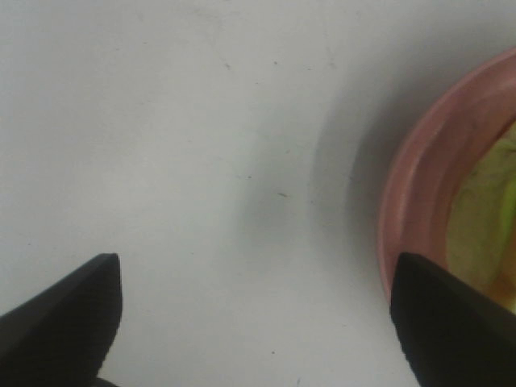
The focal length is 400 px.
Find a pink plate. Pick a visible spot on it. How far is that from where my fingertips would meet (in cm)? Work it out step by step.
Where the fingertips would meet: pixel (258, 282), depth ≈ 12.0 cm
Pink plate: pixel (463, 124), depth ≈ 22.6 cm
Forward = object depth - fingertip depth = 22.6 - 12.0 = 10.6 cm
Right of the fingertips ≈ 11.4 cm
Down from the fingertips ≈ -6.1 cm
Distance = sqrt(forward^2 + right^2 + down^2) = sqrt(10.6^2 + 11.4^2 + (-6.1)^2) = 16.7 cm
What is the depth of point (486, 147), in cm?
22.6
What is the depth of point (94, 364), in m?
0.102
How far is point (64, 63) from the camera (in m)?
0.234
